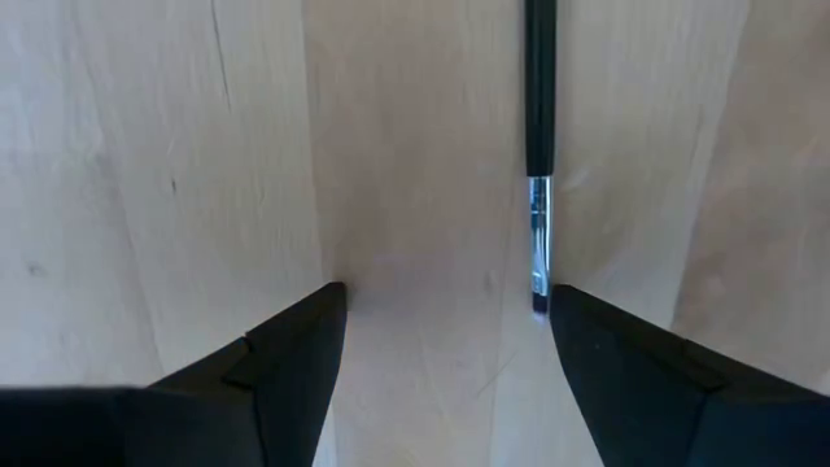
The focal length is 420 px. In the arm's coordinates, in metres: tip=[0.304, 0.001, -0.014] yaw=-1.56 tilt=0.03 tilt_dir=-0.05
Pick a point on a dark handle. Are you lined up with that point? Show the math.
Dark handle: pixel (542, 105)
Going straight down, the gripper lands at: (453, 302)
Offset right in the picture ≈ 0.018 m
Offset up in the picture ≈ 0.049 m
Picture right, in the arm's axes = (cos(yaw), sin(yaw)) = (cos(-1.56), sin(-1.56)) = (0.011, -1.000)
Picture up, in the arm's axes = (-sin(yaw), cos(yaw)) = (1.000, 0.011)
Move = offset right × picture right + offset up × picture up = 0.018 × (0.011, -1.000) + 0.049 × (1.000, 0.011) = (0.049, -0.017) m
Target = tip + move = (0.304, 0.001) + (0.049, -0.017) = (0.353, -0.016) m
Length of the move = √(0.049² + (-0.017)²) = 0.052 m
Lined up (within 0.02 m)? 0.052 ≥ 0.02, so no
